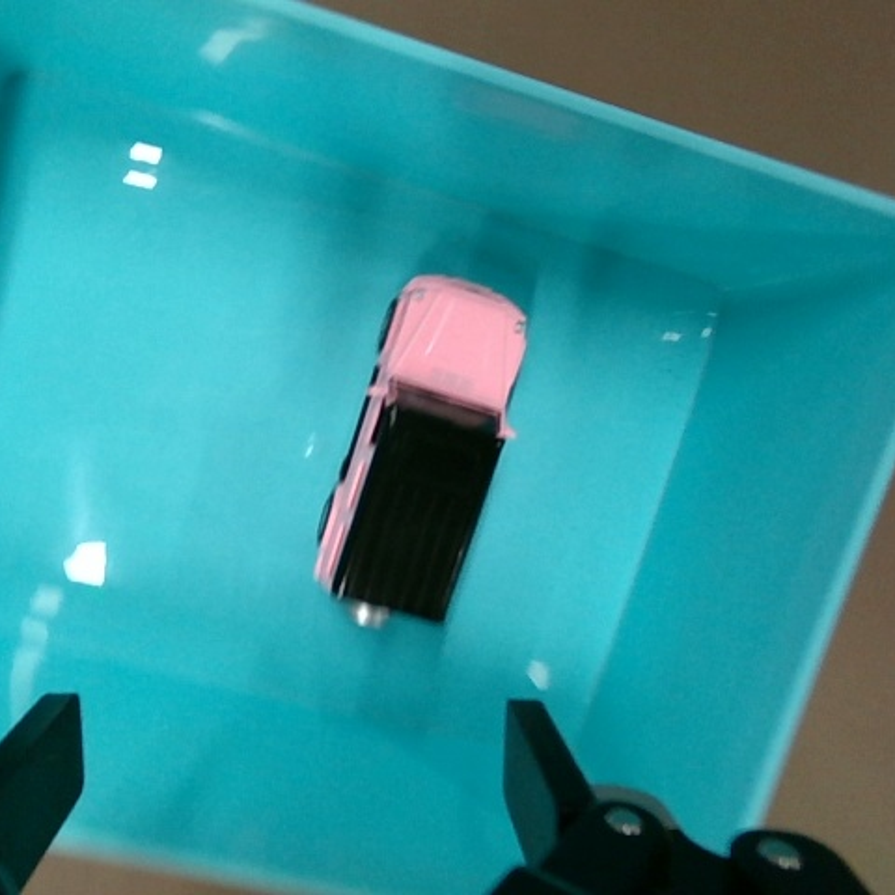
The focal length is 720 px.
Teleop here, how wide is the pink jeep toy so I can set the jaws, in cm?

5.0 centimetres, roughly.

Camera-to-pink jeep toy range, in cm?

About 24.5 centimetres from the camera.

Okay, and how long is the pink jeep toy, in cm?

Roughly 12.0 centimetres.

